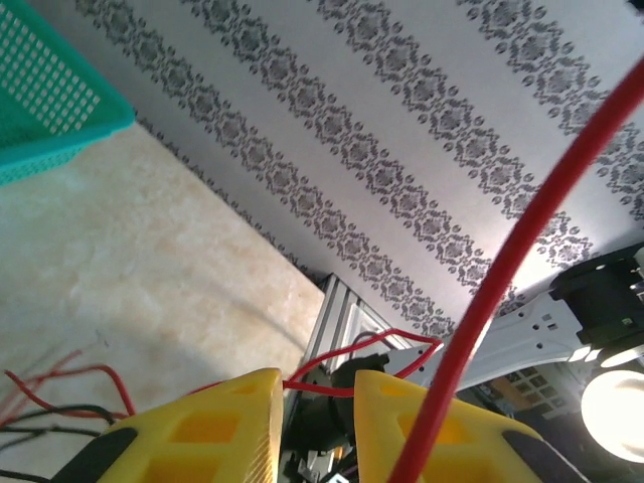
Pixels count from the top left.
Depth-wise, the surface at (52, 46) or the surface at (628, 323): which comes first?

the surface at (628, 323)

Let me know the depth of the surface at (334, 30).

approx. 0.567 meters

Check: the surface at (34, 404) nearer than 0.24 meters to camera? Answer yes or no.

no

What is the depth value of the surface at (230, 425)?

approx. 0.071 meters

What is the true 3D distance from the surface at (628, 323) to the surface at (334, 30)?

approx. 0.506 meters

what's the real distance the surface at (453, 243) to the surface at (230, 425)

approx. 0.667 meters

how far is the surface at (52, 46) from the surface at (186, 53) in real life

approx. 0.219 meters

